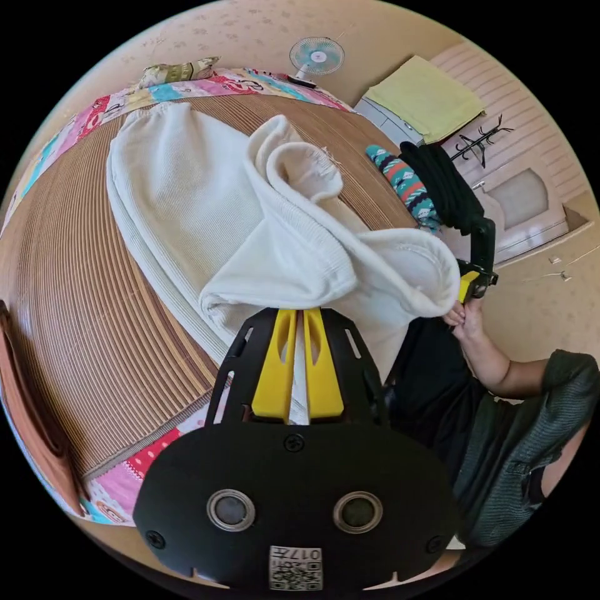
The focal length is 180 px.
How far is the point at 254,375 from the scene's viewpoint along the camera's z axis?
73mm

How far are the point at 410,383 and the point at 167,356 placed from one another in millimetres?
571

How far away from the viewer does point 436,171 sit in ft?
1.340

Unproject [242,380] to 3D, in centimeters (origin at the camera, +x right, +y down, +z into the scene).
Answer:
(-2.6, 3.2, 7.0)

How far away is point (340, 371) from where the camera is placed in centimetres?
7.6

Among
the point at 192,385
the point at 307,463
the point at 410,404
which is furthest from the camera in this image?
the point at 410,404

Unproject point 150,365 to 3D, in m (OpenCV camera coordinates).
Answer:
(-0.186, 0.072, 0.160)

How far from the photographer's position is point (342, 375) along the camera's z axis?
0.074 metres

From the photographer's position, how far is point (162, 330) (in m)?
0.178

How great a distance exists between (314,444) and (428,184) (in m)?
0.770

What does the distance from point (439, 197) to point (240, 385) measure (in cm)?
74.3

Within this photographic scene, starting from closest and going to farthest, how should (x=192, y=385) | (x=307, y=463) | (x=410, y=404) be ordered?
(x=307, y=463), (x=192, y=385), (x=410, y=404)

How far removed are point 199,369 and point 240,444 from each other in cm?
18.3

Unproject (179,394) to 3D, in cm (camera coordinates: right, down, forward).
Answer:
(-15.0, 10.8, 16.9)

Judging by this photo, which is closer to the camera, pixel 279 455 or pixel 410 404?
pixel 279 455

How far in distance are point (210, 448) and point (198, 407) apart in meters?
0.186

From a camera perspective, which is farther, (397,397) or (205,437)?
(397,397)

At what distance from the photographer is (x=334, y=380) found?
73 mm

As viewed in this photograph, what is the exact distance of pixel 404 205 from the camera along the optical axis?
525 mm

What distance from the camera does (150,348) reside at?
0.166 meters

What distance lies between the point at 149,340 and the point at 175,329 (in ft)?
0.126

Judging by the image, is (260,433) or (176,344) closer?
(260,433)

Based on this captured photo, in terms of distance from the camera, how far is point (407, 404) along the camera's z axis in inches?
16.35
